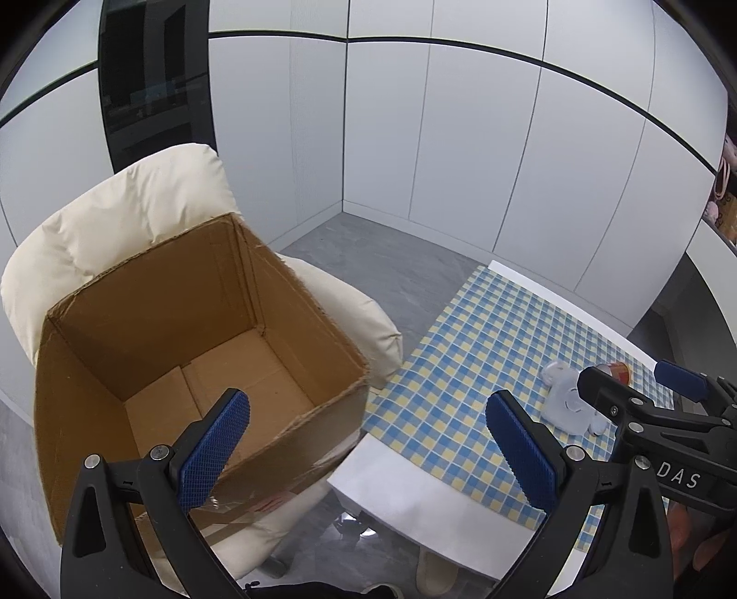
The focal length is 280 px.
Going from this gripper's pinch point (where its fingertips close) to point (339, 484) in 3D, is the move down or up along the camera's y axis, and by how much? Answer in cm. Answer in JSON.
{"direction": "down", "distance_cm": 15.4}

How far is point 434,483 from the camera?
0.27 m

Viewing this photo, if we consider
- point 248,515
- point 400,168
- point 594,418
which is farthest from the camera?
point 400,168

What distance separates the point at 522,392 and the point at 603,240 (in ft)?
3.41

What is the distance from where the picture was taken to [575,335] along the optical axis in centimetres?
42.9

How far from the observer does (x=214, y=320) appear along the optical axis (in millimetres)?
379

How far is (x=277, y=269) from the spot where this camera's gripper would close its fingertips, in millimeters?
178

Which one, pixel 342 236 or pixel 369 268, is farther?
pixel 342 236

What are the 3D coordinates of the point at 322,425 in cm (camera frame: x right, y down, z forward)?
(-2.8, 7.4, 17.1)

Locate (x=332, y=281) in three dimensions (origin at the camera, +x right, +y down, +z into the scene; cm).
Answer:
(-4.6, -4.0, 37.7)

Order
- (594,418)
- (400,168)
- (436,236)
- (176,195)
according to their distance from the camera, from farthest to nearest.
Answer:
(436,236) > (400,168) > (176,195) > (594,418)

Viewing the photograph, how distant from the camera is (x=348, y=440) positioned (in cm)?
25.5

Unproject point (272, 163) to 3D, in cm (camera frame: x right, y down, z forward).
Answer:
(-38.6, -60.4, 100.1)

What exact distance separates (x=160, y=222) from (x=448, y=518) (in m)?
0.61

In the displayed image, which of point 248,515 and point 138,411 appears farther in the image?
point 138,411

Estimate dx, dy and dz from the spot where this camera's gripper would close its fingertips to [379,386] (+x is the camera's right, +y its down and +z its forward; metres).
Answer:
(0.019, 0.073, 0.260)

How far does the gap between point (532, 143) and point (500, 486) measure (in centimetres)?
115.4

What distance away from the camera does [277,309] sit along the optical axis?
0.34m

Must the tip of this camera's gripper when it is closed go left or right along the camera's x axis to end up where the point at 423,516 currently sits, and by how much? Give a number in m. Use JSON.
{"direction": "right", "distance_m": 0.061}

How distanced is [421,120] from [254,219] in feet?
2.78

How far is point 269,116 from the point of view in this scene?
2.785ft

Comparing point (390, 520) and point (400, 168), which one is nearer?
point (390, 520)

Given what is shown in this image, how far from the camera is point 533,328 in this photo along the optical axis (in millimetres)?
436

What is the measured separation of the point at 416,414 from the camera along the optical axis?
1.072 ft

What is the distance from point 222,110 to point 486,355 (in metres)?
1.02

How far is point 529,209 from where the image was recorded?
101.5cm

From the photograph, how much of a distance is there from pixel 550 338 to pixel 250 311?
1.666ft
